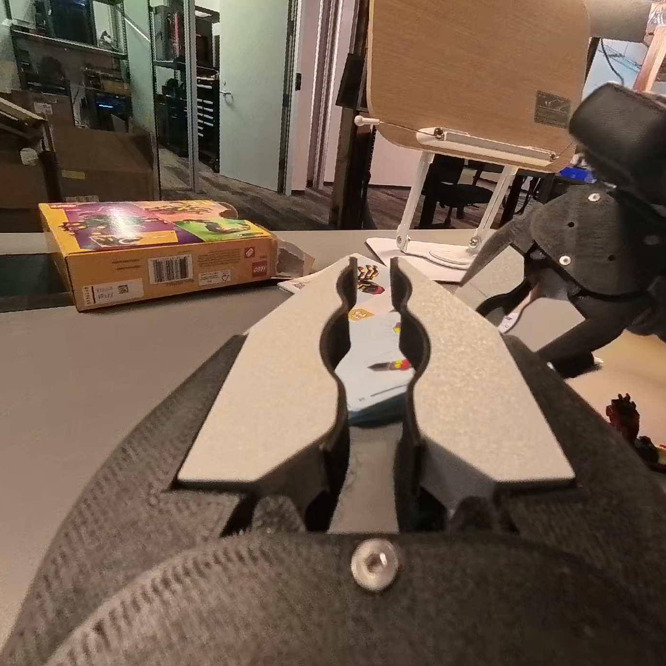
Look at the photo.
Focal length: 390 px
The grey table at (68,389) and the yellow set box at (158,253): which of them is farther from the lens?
The yellow set box is farther.

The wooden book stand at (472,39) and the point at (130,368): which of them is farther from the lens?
The wooden book stand at (472,39) is farther.

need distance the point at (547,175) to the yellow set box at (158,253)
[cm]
Around 302.7 cm, point to point.

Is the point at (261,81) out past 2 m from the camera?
Yes

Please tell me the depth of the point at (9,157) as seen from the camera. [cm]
It's 216.2 cm away.

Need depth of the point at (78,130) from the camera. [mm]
Roughly 2231 mm.

